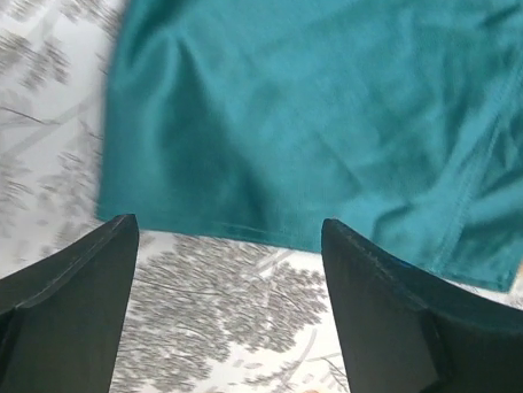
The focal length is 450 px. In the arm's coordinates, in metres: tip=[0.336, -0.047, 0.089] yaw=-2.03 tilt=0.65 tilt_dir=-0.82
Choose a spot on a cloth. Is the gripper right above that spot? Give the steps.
Cloth: at (380, 62)
Going straight down, the gripper lands at: (193, 175)
Error right in the picture ≈ 0.094 m
Error up in the picture ≈ 0.050 m
Picture right, in the arm's axes = (cos(yaw), sin(yaw)) = (cos(-2.03), sin(-2.03)) = (-0.443, -0.896)
Picture up, in the arm's axes = (-sin(yaw), cos(yaw)) = (0.896, -0.443)
Move = error right × picture right + error up × picture up = 0.094 × (-0.443, -0.896) + 0.050 × (0.896, -0.443) = (0.003, -0.106) m
Target = tip + move = (0.336, -0.047) + (0.003, -0.106) = (0.339, -0.153) m
Length of the move = √(0.003² + (-0.106)²) = 0.106 m
Lined up (within 0.02 m)? 0.106 ≥ 0.02, so no
